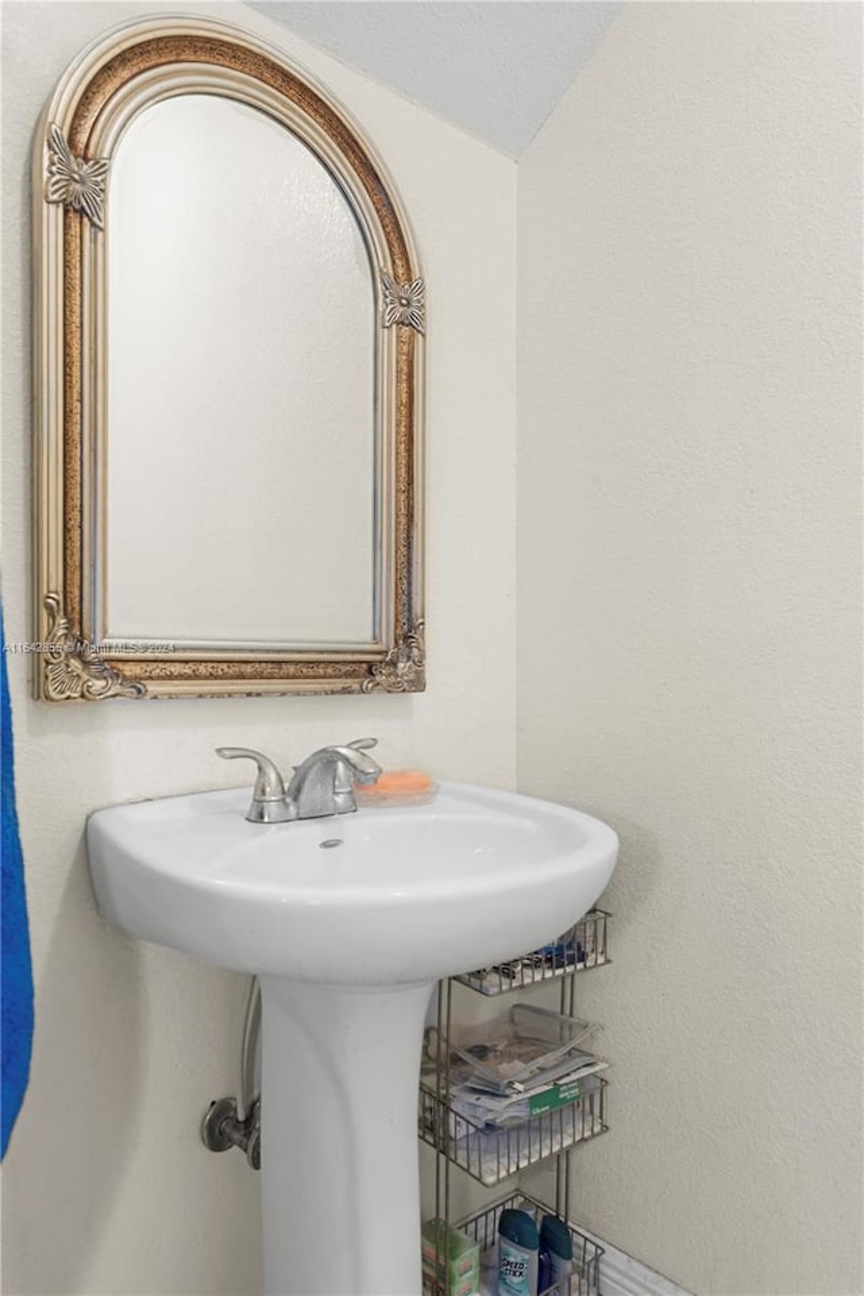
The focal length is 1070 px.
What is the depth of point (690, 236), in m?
1.51
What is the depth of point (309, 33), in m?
1.52
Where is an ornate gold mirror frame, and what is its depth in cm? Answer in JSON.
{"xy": [83, 365], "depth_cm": 128.4}
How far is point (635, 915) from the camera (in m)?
1.59
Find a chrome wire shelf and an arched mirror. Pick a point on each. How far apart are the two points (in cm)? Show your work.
Chrome wire shelf: at (510, 1138), depth ≈ 149.6 cm
Arched mirror: at (224, 381), depth ≈ 142.4 cm
Gap across the image ≈ 110.7 cm
Depth gap = 149.6 - 142.4 = 7.2 cm
Total distance = sqrt(gap across the image^2 + depth gap^2) = sqrt(110.7^2 + 7.2^2) = 110.9 cm
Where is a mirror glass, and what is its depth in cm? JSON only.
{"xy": [234, 393], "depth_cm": 143.3}
